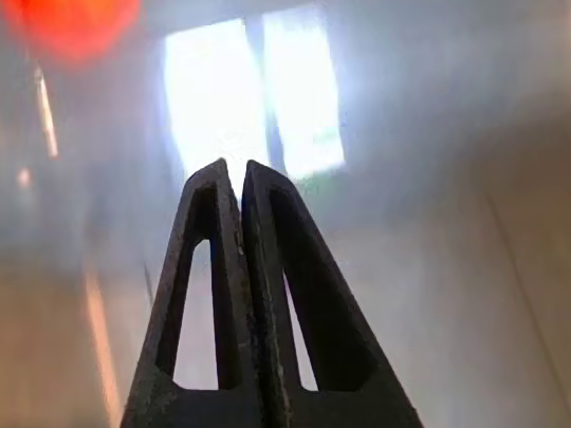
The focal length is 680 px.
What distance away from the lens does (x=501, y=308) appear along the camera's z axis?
120.6 cm

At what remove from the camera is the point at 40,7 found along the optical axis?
32.2 centimetres

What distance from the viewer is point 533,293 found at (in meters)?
1.219

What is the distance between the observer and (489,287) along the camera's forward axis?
3.992 feet

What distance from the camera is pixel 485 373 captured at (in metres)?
1.167
